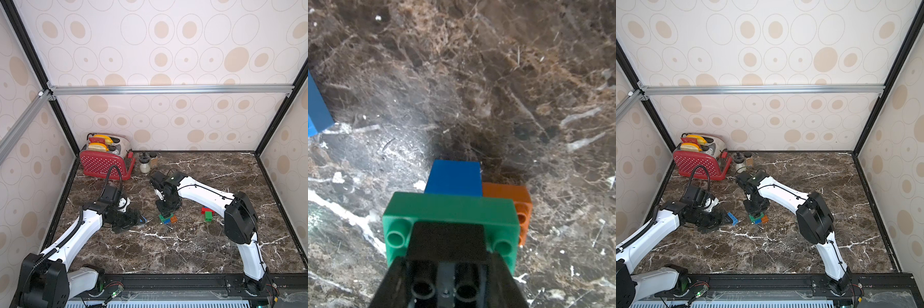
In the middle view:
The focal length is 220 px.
Prompt: the depth at the green brick near (451, 214) (inches)? Leave out the unit.
Response: 4.1

Prompt: Nearer to camera: point (583, 212), or the black lego brick near (445, 290)?
Response: black lego brick near (445, 290)

Prompt: Estimate how far point (352, 140) lies from the dark blue brick near (455, 178) in the physical scene. Give it in inches. Leave out the unit.
Response: 3.1

Prompt: depth from camera for the orange brick near (510, 192)
Give it in inches. Leave out the unit.
Response: 6.0

Prompt: Estimate how far from the lens the dark blue brick near (455, 178) is. Give it in inches. Leave out the unit.
Response: 5.4

Prompt: Which is closer: point (397, 148), point (393, 41)?
Response: point (393, 41)

Prompt: Depth reading at point (367, 95) (inches)? Leave out the unit.
Response: 5.5

